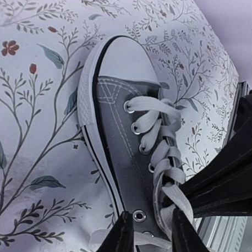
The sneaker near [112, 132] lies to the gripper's left.
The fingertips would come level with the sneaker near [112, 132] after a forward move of 5.0 centimetres.
